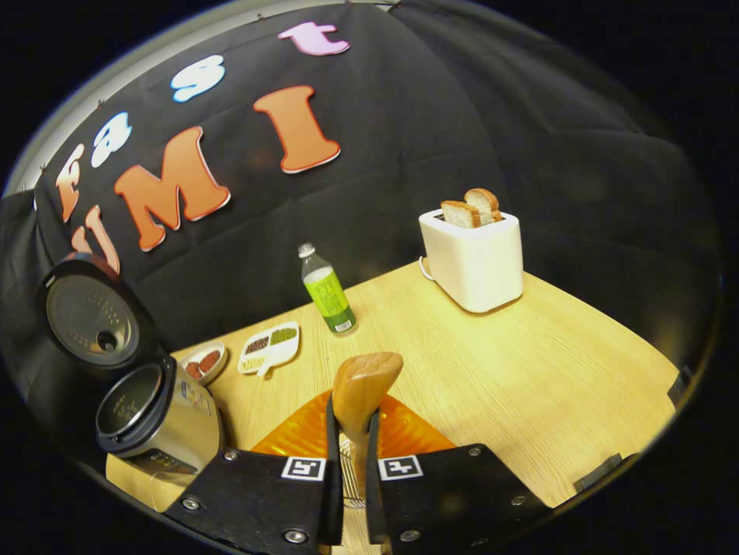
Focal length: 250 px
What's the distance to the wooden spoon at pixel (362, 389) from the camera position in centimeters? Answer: 10.0 cm, roughly.
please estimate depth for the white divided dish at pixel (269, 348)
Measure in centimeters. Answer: It's 49.4 cm away.
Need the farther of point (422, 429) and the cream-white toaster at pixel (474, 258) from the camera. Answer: I think the cream-white toaster at pixel (474, 258).
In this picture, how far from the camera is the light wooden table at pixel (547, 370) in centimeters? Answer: About 23.4 cm from the camera.
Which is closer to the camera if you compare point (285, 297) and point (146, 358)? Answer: Point (146, 358) is nearer.
